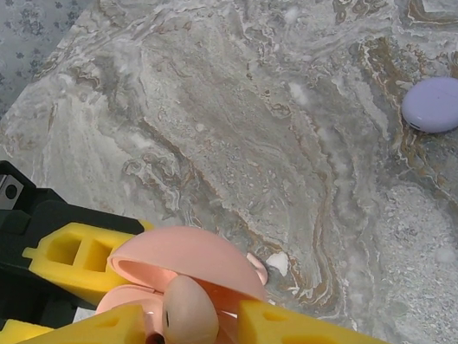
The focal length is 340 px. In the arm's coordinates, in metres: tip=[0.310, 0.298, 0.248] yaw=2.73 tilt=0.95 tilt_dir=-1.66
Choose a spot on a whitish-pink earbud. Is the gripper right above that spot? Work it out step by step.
Whitish-pink earbud: pixel (190, 314)
Where the gripper would land: (190, 317)
Offset right in the image: about 0.004 m
Offset up in the image: about 0.001 m
Image right, in the arm's axes = (cos(yaw), sin(yaw)) = (cos(2.73), sin(2.73)) = (-0.916, 0.400)
Image up, in the arm's axes = (-sin(yaw), cos(yaw)) = (-0.400, -0.916)
Move = offset right * image right + offset up * image up = 0.004 * (-0.916, 0.400) + 0.001 * (-0.400, -0.916) = (-0.004, 0.001) m
New position = tip + move = (0.310, 0.298) + (-0.004, 0.001) = (0.306, 0.299) m
Distance to move = sqrt((-0.004)^2 + 0.001^2) = 0.004 m
Lined up (within 0.02 m)? 0.004 < 0.02, so yes
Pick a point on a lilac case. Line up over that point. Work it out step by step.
Lilac case: pixel (435, 105)
Where the gripper would land: (190, 317)
Offset right in the image: about 0.137 m
Offset up in the image: about 0.173 m
Image right, in the arm's axes = (cos(yaw), sin(yaw)) = (cos(2.73), sin(2.73)) = (-0.916, 0.400)
Image up, in the arm's axes = (-sin(yaw), cos(yaw)) = (-0.400, -0.916)
Move = offset right * image right + offset up * image up = 0.137 * (-0.916, 0.400) + 0.173 * (-0.400, -0.916) = (-0.195, -0.104) m
New position = tip + move = (0.310, 0.298) + (-0.195, -0.104) = (0.115, 0.194) m
Distance to move = sqrt((-0.195)^2 + (-0.104)^2) = 0.221 m
Lined up before moving (within 0.02 m)? 0.221 >= 0.02, so no
